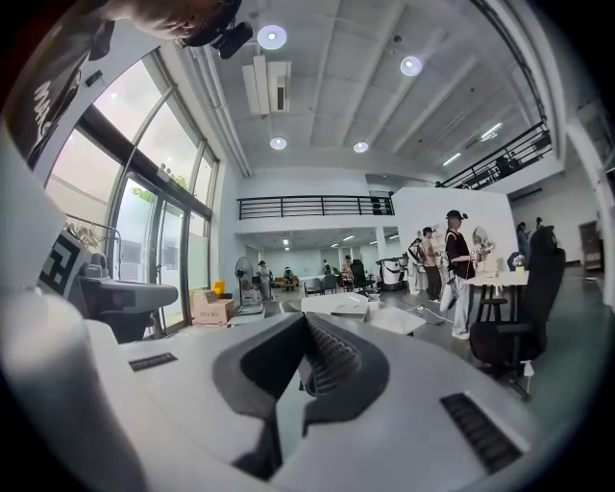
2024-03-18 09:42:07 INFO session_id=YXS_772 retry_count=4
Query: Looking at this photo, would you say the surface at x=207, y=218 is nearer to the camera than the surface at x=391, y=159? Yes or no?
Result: yes
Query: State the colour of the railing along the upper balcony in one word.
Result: Black
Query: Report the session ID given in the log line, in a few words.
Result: The session ID is YXS_772
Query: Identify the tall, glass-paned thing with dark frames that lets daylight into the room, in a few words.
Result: Large windows and a glass door
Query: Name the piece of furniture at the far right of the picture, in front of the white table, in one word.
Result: Chair
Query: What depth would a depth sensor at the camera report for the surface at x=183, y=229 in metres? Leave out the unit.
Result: 2.34
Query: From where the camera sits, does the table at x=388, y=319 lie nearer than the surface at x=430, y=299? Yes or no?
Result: yes
